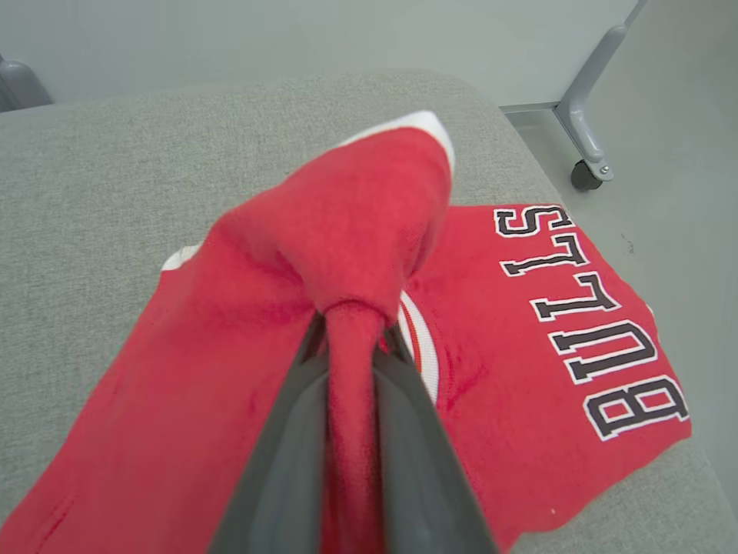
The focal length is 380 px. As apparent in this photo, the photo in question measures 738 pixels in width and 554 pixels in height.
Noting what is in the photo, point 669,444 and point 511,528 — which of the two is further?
point 669,444

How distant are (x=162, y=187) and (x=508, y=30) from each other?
641mm

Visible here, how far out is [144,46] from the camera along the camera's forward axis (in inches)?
18.55

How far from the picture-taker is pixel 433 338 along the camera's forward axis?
191 millimetres

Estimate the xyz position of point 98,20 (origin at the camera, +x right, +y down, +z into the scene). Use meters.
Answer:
(-0.335, -0.319, 0.428)

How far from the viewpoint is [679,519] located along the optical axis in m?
0.211

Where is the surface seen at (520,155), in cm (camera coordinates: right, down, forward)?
(12.2, -9.9, 31.6)

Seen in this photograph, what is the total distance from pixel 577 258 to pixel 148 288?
0.253m

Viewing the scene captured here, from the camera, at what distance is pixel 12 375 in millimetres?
165

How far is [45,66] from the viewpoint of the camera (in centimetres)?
45.2

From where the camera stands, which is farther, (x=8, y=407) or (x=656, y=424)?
(x=656, y=424)

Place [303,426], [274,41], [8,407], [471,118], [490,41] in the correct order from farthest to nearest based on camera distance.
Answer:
[490,41]
[274,41]
[471,118]
[8,407]
[303,426]

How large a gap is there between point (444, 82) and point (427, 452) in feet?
1.194

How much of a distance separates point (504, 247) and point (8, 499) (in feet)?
0.907

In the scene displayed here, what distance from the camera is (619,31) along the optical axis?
0.685 metres

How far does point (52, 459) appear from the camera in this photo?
15.5 cm

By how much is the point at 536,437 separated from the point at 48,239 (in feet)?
0.917

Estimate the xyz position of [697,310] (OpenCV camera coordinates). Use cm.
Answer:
(60.6, 6.2, 73.4)

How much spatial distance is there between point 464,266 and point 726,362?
0.749 meters

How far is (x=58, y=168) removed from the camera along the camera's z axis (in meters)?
0.226

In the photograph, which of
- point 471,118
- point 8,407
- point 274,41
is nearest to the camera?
point 8,407

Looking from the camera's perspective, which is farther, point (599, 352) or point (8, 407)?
point (599, 352)

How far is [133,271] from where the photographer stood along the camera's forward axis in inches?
7.85
